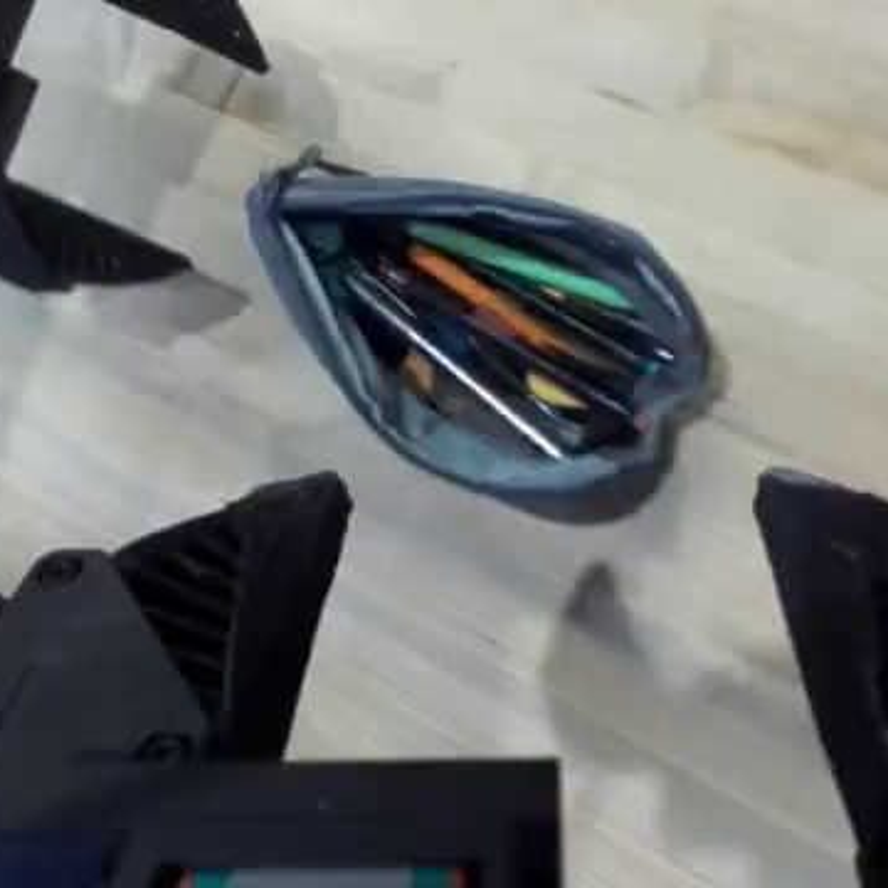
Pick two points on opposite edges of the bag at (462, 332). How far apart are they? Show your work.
Physical size ≈ 11.2 cm
Edge pixels: (412, 460), (516, 196)
Size in pixels = √((516 − 412)² + (460 − 196)²) = 284 px
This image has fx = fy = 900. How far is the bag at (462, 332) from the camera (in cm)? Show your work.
Depth = focal length × physical size ÷ size in pixels = 900 × 11.2 ÷ 284 = 35.5 cm
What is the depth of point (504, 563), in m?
0.432
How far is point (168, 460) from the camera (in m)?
0.476
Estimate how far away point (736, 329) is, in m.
0.431
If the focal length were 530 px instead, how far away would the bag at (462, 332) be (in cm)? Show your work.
Depth = focal length × physical size ÷ size in pixels = 530 × 11.2 ÷ 284 = 20.9 cm
